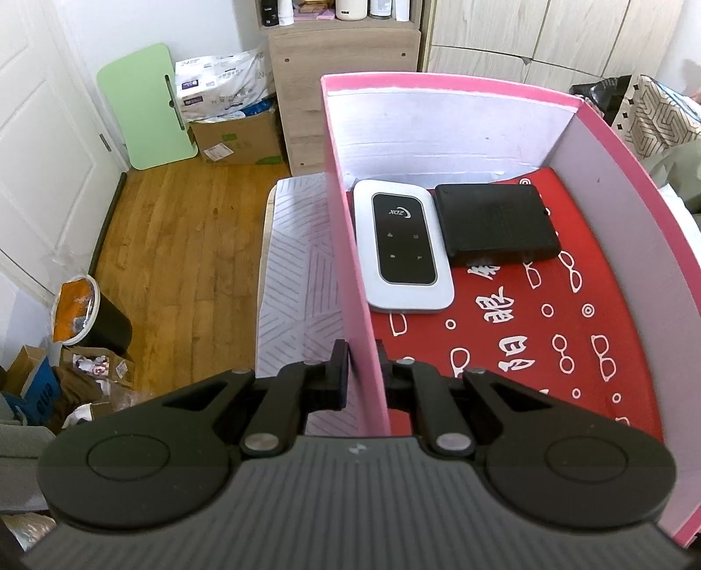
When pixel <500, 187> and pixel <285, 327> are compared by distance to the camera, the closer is pixel <285, 327>.
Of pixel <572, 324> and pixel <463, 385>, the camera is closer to pixel <463, 385>.
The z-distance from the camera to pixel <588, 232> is 0.22 m.
